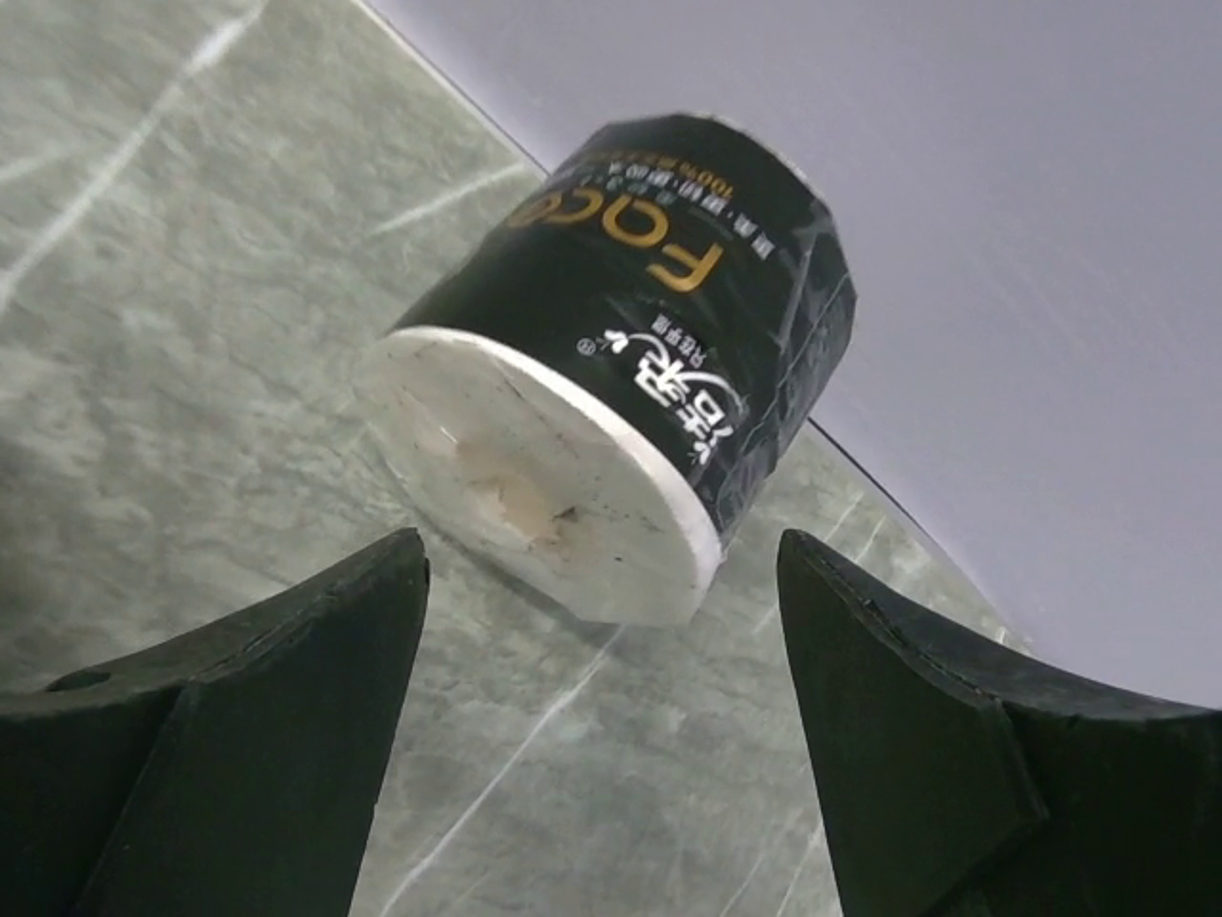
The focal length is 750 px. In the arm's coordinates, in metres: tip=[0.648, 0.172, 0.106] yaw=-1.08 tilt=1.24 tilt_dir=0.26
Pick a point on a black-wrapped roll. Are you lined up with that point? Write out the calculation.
Black-wrapped roll: at (587, 402)
Where the gripper would land if lowered straight down: (442, 588)
Gap right in the picture ≈ -0.009 m, after correcting for the viewing angle (in raw pixels, the point is right of the landing spot)
Gap up in the picture ≈ 0.026 m
Picture right, in the arm's axes = (cos(yaw), sin(yaw)) = (cos(-1.08), sin(-1.08)) = (0.471, -0.882)
Picture up, in the arm's axes = (-sin(yaw), cos(yaw)) = (0.882, 0.471)
Move = gap right × picture right + gap up × picture up = -0.009 × (0.471, -0.882) + 0.026 × (0.882, 0.471) = (0.019, 0.020) m
Goal = tip + move = (0.648, 0.172) + (0.019, 0.020) = (0.667, 0.192) m
Distance to move = √(0.019² + 0.020²) = 0.028 m
Lined up (within 0.02 m)? 0.028 ≥ 0.02, so no
